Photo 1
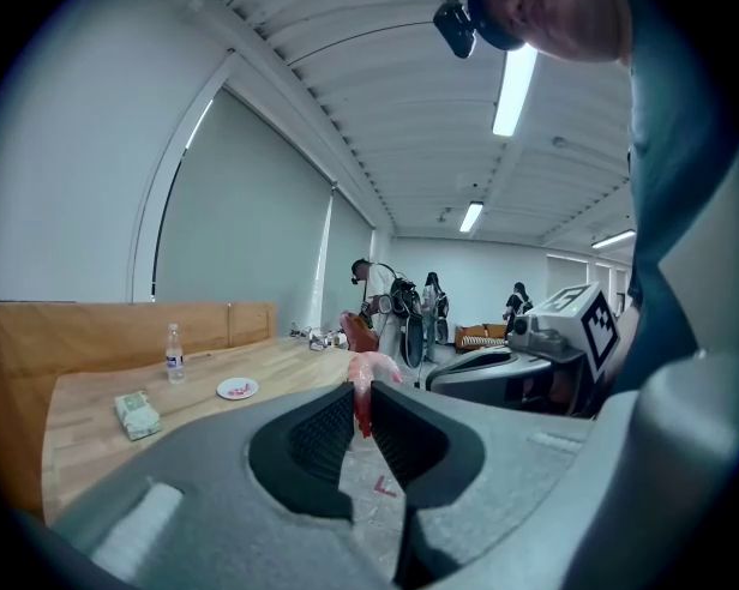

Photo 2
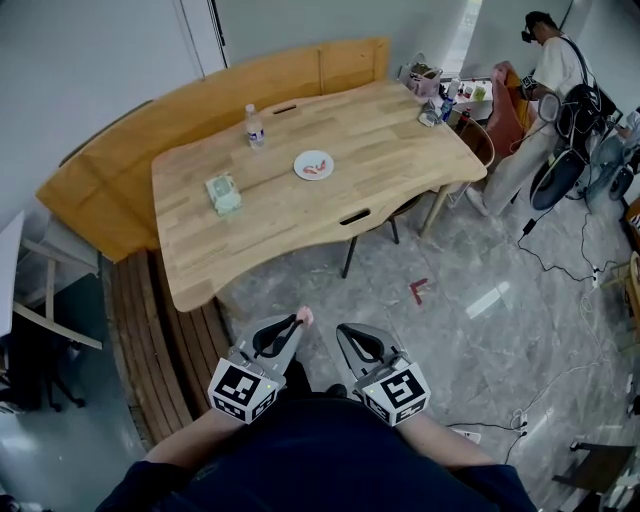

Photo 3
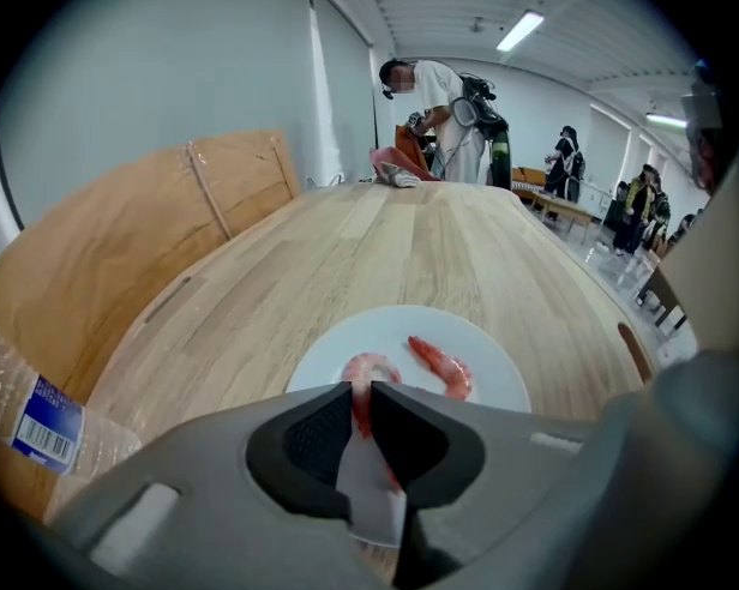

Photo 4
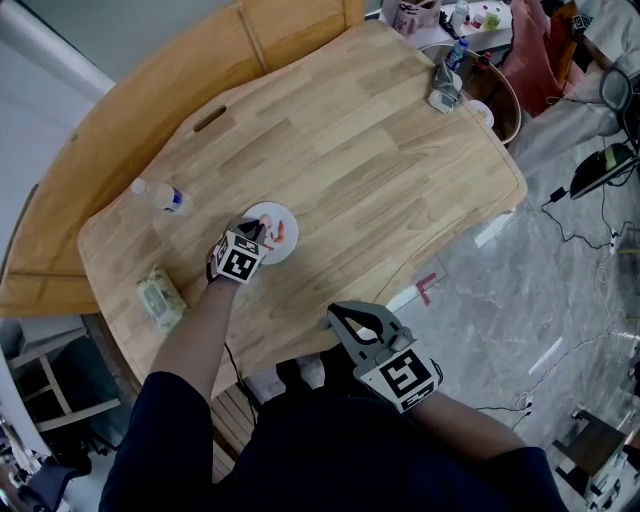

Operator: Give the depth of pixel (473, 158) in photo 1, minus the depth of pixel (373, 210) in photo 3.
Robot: 4.7 feet.
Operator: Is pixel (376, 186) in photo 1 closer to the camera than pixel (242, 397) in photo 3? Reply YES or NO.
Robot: NO.
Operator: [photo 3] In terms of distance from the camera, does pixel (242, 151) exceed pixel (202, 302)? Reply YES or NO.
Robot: YES.
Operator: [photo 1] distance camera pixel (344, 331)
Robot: Approximately 7.3 feet.
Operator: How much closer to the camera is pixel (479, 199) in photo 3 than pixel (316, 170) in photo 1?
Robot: 5.0 feet.
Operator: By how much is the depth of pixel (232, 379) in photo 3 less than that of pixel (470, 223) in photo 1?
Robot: 9.4 feet.
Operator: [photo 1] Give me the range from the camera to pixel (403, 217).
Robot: Approximately 13.4 feet.
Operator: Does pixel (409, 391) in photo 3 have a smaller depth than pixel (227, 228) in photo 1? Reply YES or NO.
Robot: YES.
